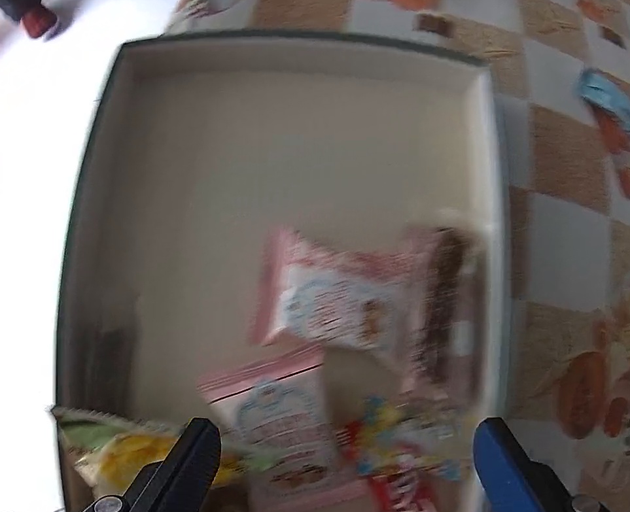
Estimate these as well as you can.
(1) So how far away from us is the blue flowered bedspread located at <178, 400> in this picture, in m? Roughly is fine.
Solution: Blue flowered bedspread not visible
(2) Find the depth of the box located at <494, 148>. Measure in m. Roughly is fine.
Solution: 0.18
